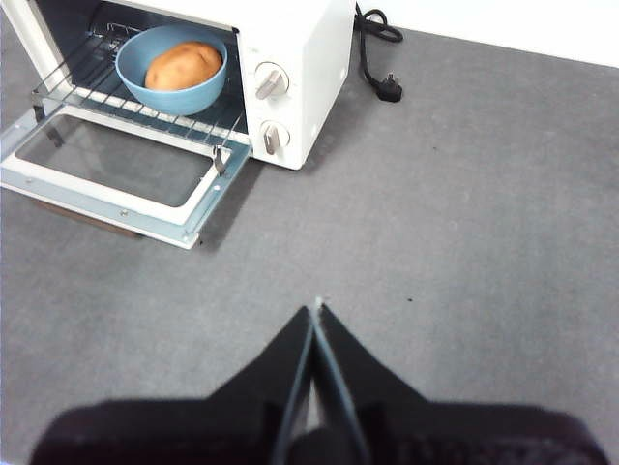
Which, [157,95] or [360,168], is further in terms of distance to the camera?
[360,168]

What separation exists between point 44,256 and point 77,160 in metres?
0.15

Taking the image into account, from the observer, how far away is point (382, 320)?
46.8 cm

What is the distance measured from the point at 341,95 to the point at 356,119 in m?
0.06

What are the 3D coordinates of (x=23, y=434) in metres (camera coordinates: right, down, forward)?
(-0.262, 0.182, 0.388)

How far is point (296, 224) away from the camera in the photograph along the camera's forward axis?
0.53m

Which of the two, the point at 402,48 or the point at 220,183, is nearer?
the point at 220,183

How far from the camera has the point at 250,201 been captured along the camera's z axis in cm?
54.9

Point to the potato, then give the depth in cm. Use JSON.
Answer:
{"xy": [183, 65], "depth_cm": 47.2}

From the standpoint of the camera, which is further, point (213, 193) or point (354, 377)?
point (213, 193)

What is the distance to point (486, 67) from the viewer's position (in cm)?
72.9

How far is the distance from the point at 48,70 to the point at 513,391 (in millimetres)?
652

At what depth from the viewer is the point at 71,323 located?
17.63 inches

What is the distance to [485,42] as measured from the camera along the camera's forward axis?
0.77 m

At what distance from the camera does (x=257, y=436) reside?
53 mm

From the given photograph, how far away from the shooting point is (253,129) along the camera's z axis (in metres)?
0.51

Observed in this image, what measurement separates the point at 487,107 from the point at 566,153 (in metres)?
0.13

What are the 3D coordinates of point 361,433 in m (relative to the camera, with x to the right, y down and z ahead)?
(0.007, 0.033, 0.071)
